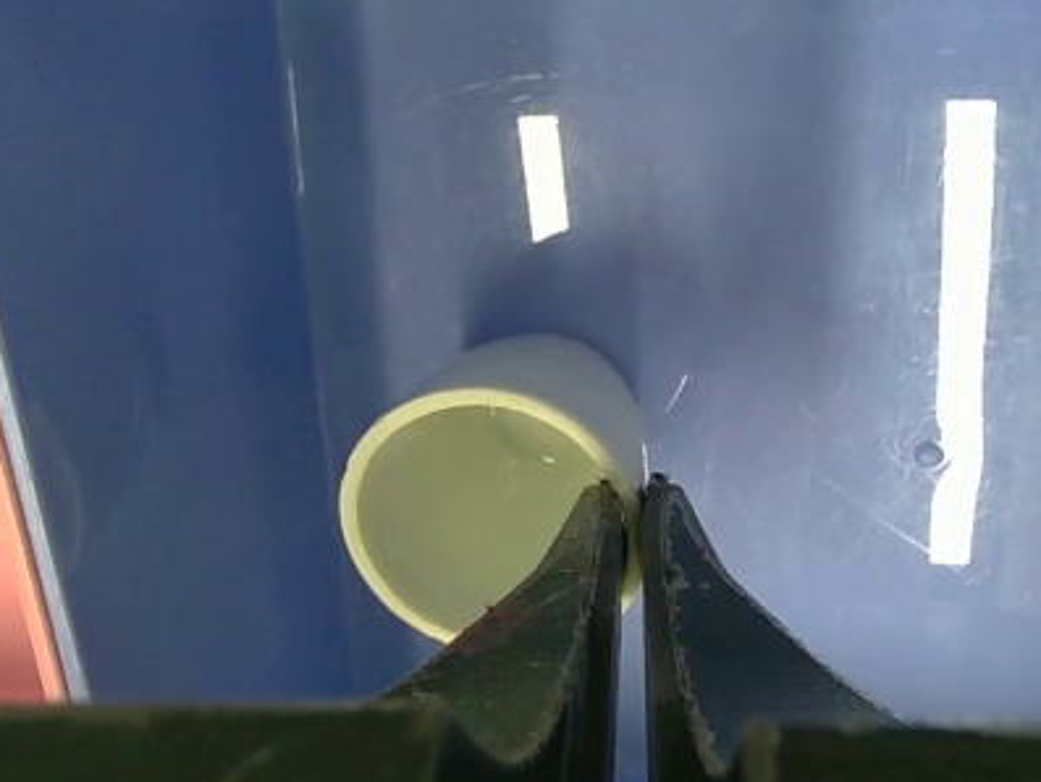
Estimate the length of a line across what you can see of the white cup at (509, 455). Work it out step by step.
Real size ≈ 5.0 cm
Edges: (360, 571), (617, 372)
Size in the image = √((617 − 360)² + (571 − 372)²) = 325 px
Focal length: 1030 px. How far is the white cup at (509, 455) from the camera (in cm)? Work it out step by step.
Depth = focal length × real size / size in the image = 1030 × 5.0 / 325 = 15.8 cm
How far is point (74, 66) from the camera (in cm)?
11.6
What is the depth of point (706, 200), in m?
0.162
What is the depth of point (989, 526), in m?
0.180
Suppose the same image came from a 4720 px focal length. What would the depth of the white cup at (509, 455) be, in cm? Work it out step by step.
Depth = focal length × real size / size in the image = 4720 × 5.0 / 325 = 72.6 cm
